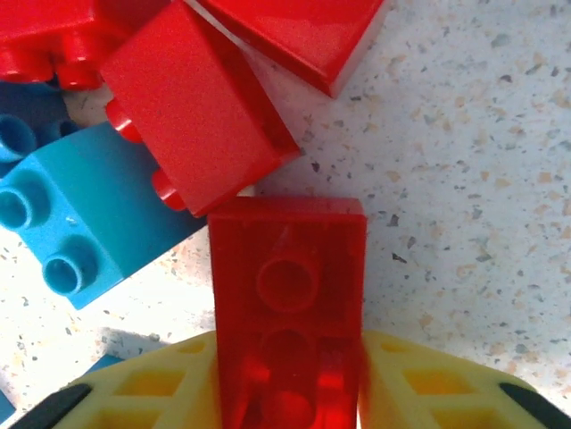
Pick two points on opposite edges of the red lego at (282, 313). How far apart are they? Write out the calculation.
Real size ≈ 3.1 cm
Edge pixels: (216, 313), (360, 313)
Size in pixels = 360 - 216 = 144 px
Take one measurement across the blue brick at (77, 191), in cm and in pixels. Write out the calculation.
Real size ≈ 3.1 cm
Edge pixels: (43, 147), (138, 269)
Size in pixels = √((138 - 43)² + (269 - 147)²) = 155 px
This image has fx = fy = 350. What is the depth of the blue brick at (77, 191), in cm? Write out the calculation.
Depth = focal length · real size / size in pixels = 350 · 3.1 / 155 = 7.0 cm
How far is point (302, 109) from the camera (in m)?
0.086
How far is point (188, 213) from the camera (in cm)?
8.3
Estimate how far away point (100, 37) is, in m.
0.064
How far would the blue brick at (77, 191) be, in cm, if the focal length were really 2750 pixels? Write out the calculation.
Depth = focal length · real size / size in pixels = 2750 · 3.1 / 155 = 55.0 cm
